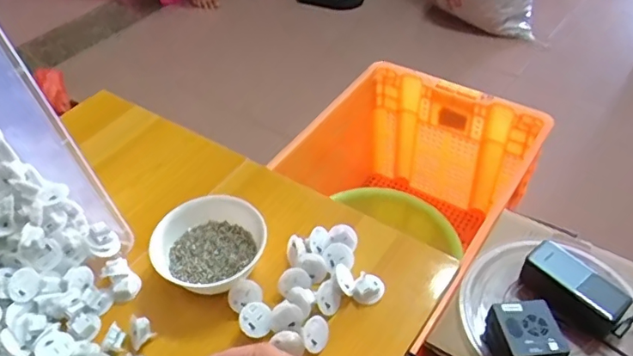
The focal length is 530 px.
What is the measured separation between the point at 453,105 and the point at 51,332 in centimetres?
78.4

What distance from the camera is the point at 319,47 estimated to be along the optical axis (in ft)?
5.415

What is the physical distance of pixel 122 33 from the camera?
1.889 metres

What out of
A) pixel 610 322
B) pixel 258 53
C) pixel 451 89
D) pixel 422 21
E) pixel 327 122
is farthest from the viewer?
pixel 258 53

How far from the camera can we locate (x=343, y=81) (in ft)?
5.467

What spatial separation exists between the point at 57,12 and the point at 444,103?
1.685m

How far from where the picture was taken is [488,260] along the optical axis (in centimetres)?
78.6

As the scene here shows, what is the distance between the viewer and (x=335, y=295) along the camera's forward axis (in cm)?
52.4

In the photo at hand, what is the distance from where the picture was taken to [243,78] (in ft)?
5.966

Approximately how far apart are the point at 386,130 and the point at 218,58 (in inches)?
34.76

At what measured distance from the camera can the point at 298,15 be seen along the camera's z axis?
5.505ft

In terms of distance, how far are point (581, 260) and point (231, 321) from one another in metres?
0.474

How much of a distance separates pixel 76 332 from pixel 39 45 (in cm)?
149.0

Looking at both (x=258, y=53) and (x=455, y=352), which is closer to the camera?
(x=455, y=352)

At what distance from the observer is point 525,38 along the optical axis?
152.3 centimetres

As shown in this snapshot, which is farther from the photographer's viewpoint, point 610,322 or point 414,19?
point 414,19

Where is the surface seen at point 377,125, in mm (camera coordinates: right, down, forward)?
(136, -117, 1182)

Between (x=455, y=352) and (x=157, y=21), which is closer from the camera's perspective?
(x=455, y=352)

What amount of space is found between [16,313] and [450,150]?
840mm

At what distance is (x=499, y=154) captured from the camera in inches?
40.71

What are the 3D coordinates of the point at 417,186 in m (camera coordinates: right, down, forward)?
(0.233, 0.019, 1.219)

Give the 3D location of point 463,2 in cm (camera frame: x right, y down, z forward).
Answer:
(42.4, -50.5, 154.0)

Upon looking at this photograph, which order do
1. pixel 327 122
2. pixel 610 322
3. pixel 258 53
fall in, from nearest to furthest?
pixel 610 322 < pixel 327 122 < pixel 258 53
